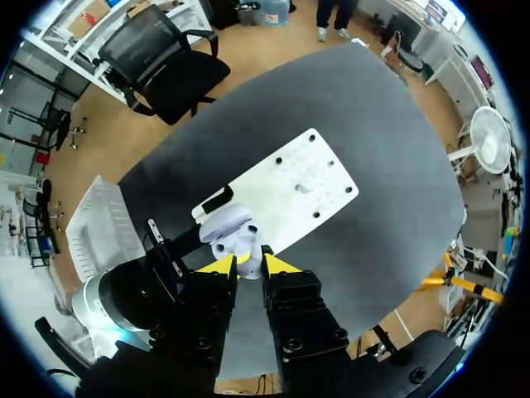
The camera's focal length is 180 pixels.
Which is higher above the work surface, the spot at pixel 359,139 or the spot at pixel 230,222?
The spot at pixel 230,222 is higher.

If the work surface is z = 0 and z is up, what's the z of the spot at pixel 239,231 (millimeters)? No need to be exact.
It's 184 mm up.

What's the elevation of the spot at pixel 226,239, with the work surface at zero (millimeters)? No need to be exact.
Its height is 184 mm.

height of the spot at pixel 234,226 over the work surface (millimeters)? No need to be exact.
It's 187 mm up.

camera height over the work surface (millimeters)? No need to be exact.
It's 327 mm up.

